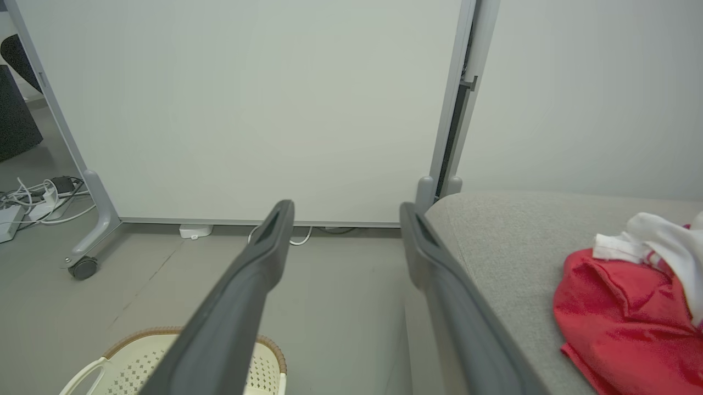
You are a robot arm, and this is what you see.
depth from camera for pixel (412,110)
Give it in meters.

0.649 m

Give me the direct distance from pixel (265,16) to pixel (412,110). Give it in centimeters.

37.9 cm

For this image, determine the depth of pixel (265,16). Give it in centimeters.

54.8 cm

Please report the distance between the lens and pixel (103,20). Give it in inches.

21.5 in

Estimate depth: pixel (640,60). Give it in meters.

0.561 m

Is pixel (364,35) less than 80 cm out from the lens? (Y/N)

Y

